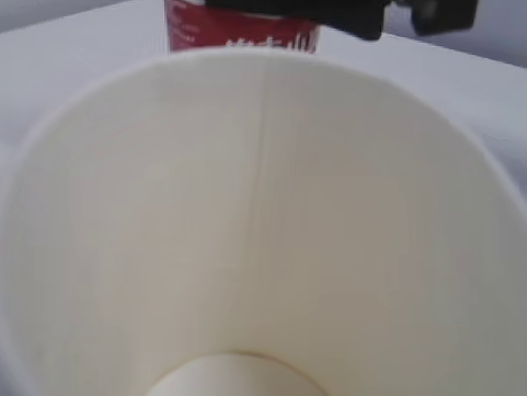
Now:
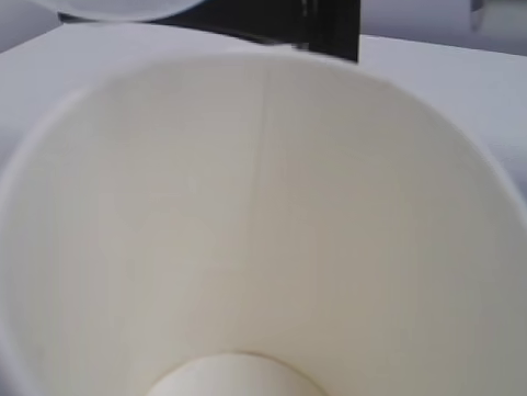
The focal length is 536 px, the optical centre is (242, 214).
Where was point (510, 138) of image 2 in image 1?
[511, 150]
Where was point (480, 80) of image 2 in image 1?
[492, 105]
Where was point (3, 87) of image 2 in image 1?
[74, 37]
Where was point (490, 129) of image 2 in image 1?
[495, 141]
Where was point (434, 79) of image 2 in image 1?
[451, 97]
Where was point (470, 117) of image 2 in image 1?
[479, 129]
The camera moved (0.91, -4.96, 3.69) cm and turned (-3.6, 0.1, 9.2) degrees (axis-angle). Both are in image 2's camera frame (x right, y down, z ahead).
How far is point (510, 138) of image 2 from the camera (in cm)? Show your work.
Match in image 1: (511, 150)
Lens distortion: small
Corrected for the turn = (511, 150) rotated by (3.6, -0.1, -9.2) degrees = (497, 73)
Shift in y = 73 − 138 = -65 px
Pixels from centre = 73 − 214 = -141 px
Depth = (focal length × move down − pixels from centre × move ahead) ÷ shift = (536 × (-4.96) − (-141) × 3.69) ÷ (-65) = (-2658.56 − (-520.29)) ÷ (-65) = -2138.27 ÷ (-65) = 32.9 cm
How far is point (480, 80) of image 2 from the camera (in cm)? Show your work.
Match in image 1: (492, 105)
Lens distortion: small
Corrected for the turn = (492, 105) rotated by (3.6, -0.1, -9.2) degrees = (471, 30)
Shift in y = 30 − 80 = -50 px
Pixels from centre = 30 − 214 = -184 px
Depth = (focal length × move down − pixels from centre × move ahead) ÷ shift = (536 × (-4.96) − (-184) × 3.69) ÷ (-50) = (-2658.56 − (-678.96)) ÷ (-50) = -1979.6 ÷ (-50) = 39.6 cm
